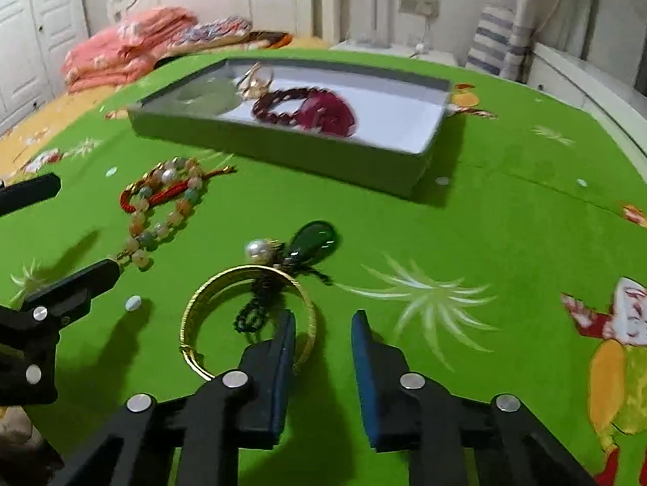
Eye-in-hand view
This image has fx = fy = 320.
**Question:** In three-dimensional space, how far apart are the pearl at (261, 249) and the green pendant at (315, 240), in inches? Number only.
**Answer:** 1

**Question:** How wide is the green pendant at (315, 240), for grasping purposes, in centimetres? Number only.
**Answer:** 2

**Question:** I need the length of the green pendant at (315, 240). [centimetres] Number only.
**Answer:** 3

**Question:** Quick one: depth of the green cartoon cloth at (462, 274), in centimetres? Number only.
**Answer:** 15

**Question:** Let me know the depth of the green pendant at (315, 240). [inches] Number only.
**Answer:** 7

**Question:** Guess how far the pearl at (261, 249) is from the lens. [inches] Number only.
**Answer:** 6

